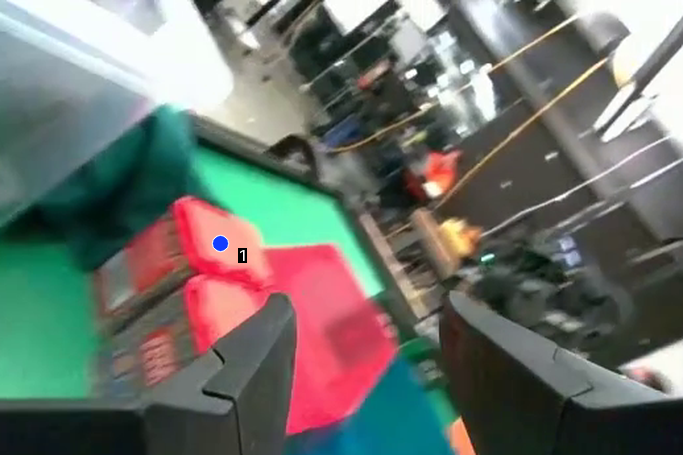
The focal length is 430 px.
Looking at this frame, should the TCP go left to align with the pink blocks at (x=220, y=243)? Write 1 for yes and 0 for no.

1

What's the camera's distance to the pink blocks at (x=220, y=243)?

The camera is 26.0 cm from the pink blocks at (x=220, y=243).

